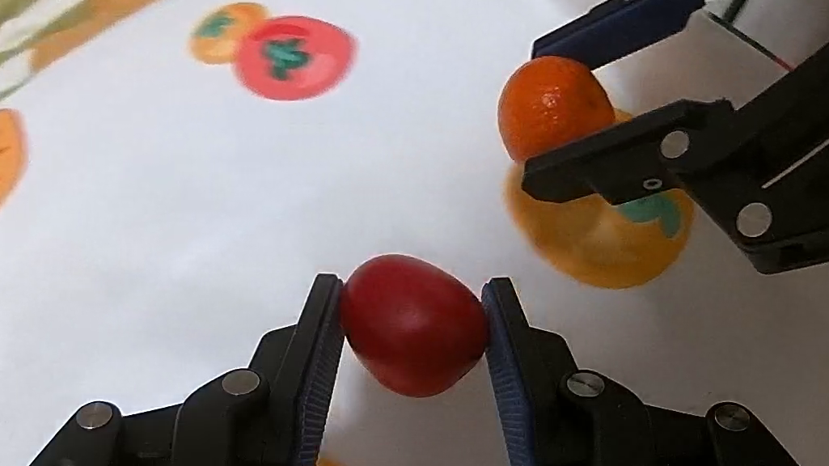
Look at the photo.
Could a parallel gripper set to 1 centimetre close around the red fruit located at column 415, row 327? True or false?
false

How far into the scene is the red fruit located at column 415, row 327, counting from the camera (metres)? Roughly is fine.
Estimated at 0.10 metres.

